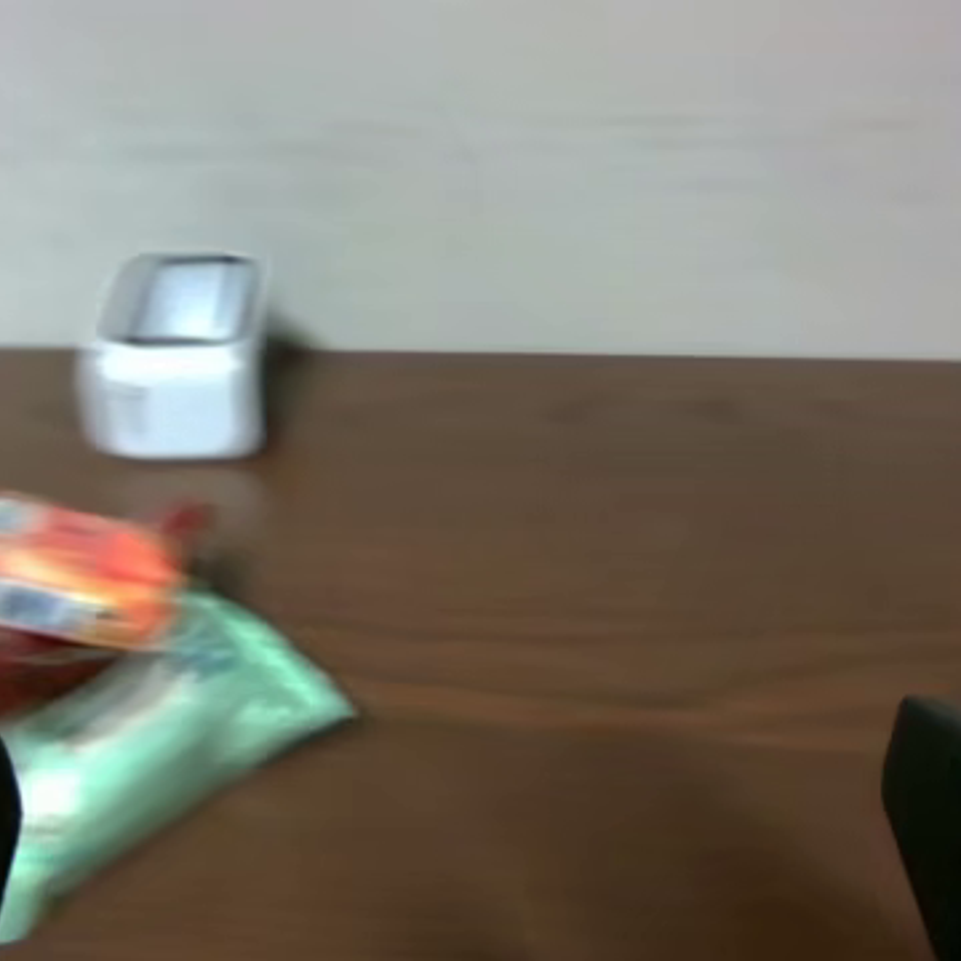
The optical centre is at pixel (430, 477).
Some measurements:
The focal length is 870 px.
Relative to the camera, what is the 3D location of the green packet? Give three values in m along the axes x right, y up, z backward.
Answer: (-0.084, -0.081, -0.272)
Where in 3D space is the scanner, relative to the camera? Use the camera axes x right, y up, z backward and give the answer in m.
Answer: (-0.135, 0.066, -0.464)
